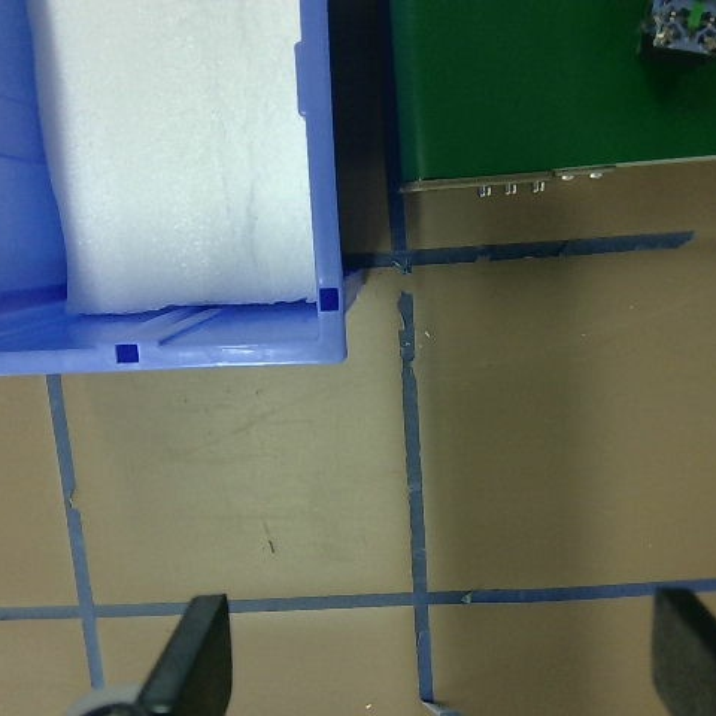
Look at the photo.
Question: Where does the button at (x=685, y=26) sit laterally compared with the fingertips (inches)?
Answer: 5.4 to the right

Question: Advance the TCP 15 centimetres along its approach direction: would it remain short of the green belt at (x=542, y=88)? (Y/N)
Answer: Y

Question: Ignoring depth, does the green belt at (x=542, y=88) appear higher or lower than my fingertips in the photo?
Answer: higher

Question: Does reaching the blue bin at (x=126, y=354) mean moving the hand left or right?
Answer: left

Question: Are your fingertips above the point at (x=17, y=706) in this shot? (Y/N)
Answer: Y

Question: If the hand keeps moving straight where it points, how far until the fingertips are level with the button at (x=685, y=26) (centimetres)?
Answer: 21.0

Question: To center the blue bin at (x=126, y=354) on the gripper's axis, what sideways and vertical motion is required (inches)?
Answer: 5.2 to the left, 1.7 up

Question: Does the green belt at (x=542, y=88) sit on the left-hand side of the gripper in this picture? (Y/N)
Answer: N

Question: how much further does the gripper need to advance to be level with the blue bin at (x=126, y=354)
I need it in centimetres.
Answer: 16.4

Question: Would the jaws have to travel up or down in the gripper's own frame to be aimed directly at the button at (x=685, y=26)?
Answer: up

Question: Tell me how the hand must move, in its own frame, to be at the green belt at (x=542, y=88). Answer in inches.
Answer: 2.7 to the right, 6.8 up, 8.5 forward

